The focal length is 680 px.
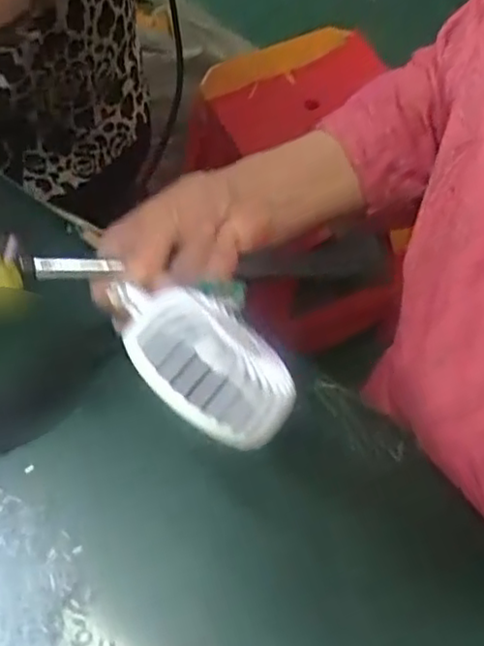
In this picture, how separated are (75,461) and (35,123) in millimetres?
362

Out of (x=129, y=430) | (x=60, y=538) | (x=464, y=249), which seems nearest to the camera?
(x=464, y=249)

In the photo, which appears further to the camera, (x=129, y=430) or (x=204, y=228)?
(x=129, y=430)

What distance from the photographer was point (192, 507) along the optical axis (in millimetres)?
427

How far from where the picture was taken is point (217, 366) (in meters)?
0.31

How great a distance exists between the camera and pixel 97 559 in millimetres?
399

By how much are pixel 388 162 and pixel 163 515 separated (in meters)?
0.28

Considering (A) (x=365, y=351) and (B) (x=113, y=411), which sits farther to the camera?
(A) (x=365, y=351)

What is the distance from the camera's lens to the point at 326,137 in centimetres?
46.6

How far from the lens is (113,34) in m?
0.66

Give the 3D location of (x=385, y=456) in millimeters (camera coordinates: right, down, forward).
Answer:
(93, 87, 443)

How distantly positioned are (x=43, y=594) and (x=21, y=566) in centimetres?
2.1

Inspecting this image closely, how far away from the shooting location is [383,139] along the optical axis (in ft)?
1.51

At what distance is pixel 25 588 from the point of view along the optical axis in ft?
1.24

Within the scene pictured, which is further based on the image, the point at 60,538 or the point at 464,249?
the point at 60,538

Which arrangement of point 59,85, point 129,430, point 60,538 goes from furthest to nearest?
point 59,85, point 129,430, point 60,538

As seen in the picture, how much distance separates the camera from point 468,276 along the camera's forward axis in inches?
13.93

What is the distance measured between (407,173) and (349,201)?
0.05m

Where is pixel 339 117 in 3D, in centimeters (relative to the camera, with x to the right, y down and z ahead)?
(6.5, -13.9, 47.6)

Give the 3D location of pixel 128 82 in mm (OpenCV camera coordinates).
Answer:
(-119, -249, 722)

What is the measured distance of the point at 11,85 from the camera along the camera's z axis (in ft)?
1.96

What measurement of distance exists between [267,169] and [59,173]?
337 millimetres

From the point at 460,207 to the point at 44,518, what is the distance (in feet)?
0.97
